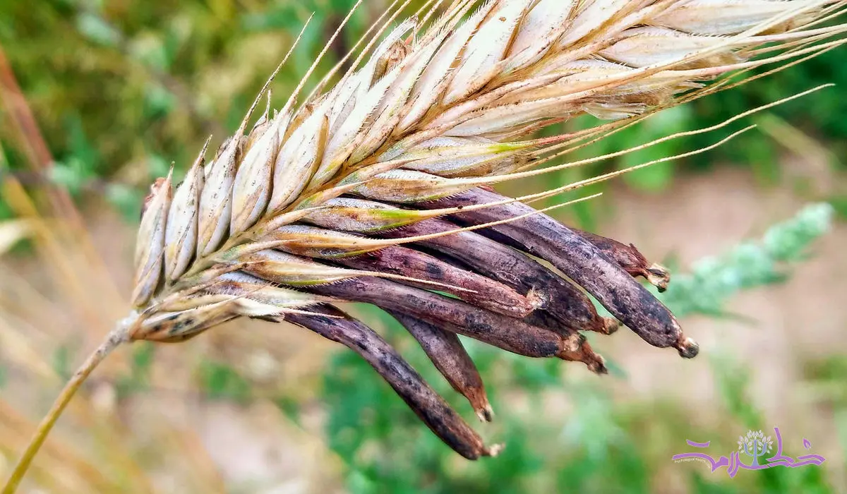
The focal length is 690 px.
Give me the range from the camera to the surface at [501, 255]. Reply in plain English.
The camera is 7.4cm from the surface at [501, 255].
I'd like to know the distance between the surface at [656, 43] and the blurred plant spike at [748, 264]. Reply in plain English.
Roughly 5.4cm.
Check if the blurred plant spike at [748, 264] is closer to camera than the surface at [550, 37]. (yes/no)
no
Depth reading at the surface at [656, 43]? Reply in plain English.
Its depth is about 7.3cm.
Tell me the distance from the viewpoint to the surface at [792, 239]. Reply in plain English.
Approximately 10.5cm.
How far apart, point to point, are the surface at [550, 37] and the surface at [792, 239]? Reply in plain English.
I'd say 5.7cm.
